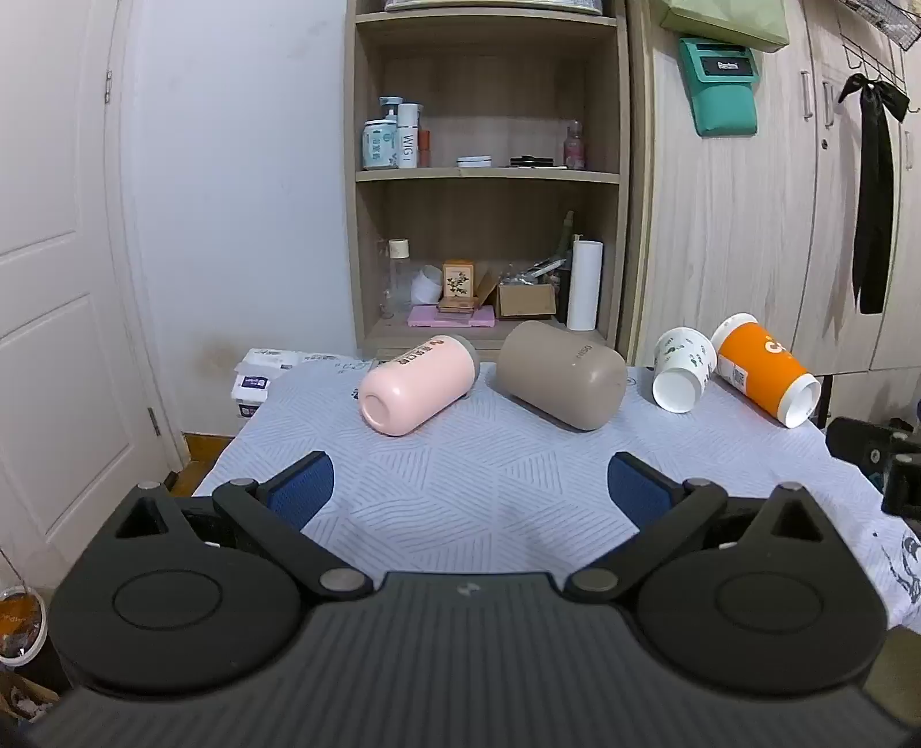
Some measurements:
Input: If a spotlight sweeping sideways lit the orange paper cup at <753, 362> first and then the pink cup at <401, 393>, which way was it moving, left or right?
Output: Left
Input: To reach the orange paper cup at <753, 362> from the image centre, should the gripper move away from or towards the image's left edge?
Output: Away from
